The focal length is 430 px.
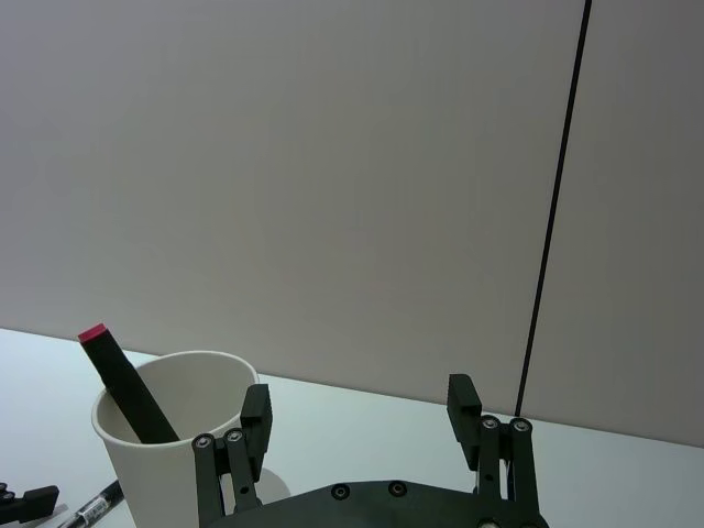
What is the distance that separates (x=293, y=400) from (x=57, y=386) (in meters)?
0.242

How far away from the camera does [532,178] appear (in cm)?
32.4

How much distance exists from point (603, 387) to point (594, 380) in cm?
1.0

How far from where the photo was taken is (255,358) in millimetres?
455

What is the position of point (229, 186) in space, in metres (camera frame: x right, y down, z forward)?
(-0.109, -0.071, 0.393)

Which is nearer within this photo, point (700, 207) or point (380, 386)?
point (700, 207)

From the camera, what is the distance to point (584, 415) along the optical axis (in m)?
0.383

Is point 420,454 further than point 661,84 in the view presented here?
Yes

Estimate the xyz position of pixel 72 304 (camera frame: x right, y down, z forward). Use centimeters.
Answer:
(-32.1, 4.6, 49.7)

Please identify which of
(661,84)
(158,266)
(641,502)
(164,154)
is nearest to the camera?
(661,84)

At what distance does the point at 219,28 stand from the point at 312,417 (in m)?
0.342

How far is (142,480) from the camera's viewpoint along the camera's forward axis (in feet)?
0.698

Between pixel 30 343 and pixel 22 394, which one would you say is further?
pixel 30 343

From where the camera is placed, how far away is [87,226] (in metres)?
0.452

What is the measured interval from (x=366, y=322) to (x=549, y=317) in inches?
6.21

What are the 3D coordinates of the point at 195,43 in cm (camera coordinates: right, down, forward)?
(-12.8, -18.2, 35.5)

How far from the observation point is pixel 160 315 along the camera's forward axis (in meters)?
0.469

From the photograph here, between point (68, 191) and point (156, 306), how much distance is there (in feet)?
0.481

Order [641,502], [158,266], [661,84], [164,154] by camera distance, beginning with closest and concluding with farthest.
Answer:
[661,84]
[641,502]
[164,154]
[158,266]

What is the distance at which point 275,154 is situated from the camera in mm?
370

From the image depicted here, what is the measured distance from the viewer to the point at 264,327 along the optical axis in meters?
0.438

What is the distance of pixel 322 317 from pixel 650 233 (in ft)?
0.909

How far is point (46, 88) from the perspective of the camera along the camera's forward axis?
40.7cm
